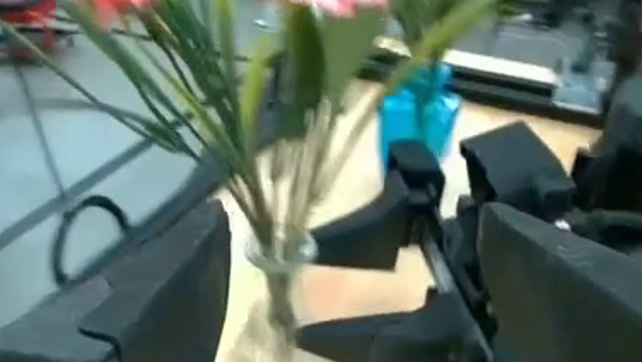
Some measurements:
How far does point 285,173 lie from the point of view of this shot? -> 0.235 metres
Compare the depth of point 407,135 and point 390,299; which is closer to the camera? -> Point 390,299
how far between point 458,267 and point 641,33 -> 0.449 metres
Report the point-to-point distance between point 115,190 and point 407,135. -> 1.663 metres
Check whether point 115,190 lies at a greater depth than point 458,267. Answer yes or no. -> Yes
